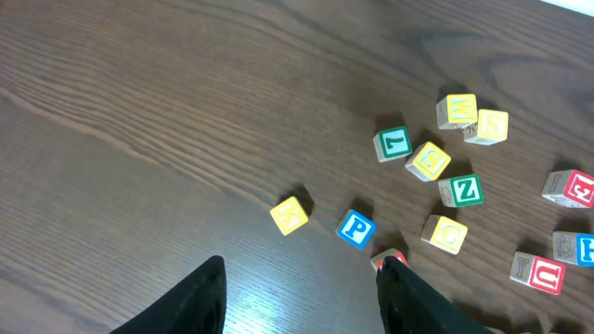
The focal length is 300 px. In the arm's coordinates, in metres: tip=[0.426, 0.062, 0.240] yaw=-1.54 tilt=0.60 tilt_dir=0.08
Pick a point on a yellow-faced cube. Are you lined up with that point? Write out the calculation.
Yellow-faced cube: pixel (290, 216)
Going straight down, the gripper lands at: (305, 228)
Gap right in the picture ≈ -0.015 m
Gap up in the picture ≈ 0.014 m
Picture right, in the arm's axes = (cos(yaw), sin(yaw)) = (cos(-1.54), sin(-1.54)) = (0.031, -1.000)
Picture up, in the arm's axes = (-sin(yaw), cos(yaw)) = (1.000, 0.031)
Move = gap right × picture right + gap up × picture up = -0.015 × (0.031, -1.000) + 0.014 × (1.000, 0.031) = (0.014, 0.015) m
Goal = tip + move = (0.426, 0.062) + (0.014, 0.015) = (0.440, 0.077) m
Distance to move = √(0.014² + 0.015²) = 0.021 m
Lined up (within 0.02 m)? 0.021 ≥ 0.02, so no
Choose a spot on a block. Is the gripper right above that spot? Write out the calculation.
Block: pixel (428, 162)
Going straight down, the gripper lands at: (305, 228)
Gap right in the picture ≈ 0.127 m
Gap up in the picture ≈ 0.071 m
Picture right, in the arm's axes = (cos(yaw), sin(yaw)) = (cos(-1.54), sin(-1.54)) = (0.031, -1.000)
Picture up, in the arm's axes = (-sin(yaw), cos(yaw)) = (1.000, 0.031)
Move = gap right × picture right + gap up × picture up = 0.127 × (0.031, -1.000) + 0.071 × (1.000, 0.031) = (0.075, -0.125) m
Goal = tip + move = (0.426, 0.062) + (0.075, -0.125) = (0.501, -0.063) m
Distance to move = √(0.075² + (-0.125)²) = 0.146 m
Lined up (within 0.02 m)? 0.146 ≥ 0.02, so no
